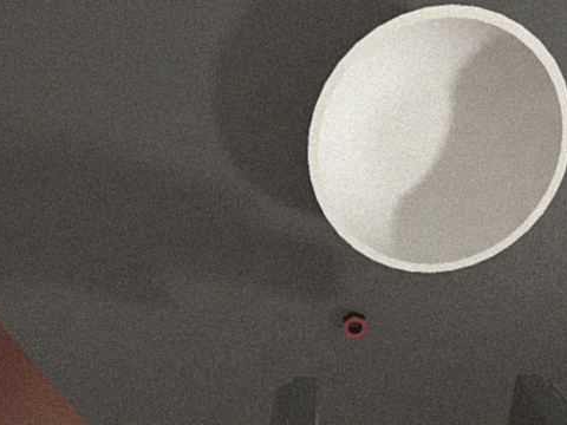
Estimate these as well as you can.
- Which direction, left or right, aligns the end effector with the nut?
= left
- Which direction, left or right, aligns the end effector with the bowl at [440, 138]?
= right
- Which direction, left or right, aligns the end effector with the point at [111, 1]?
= left
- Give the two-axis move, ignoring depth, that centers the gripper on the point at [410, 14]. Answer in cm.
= 0.4 to the left; 11.5 up
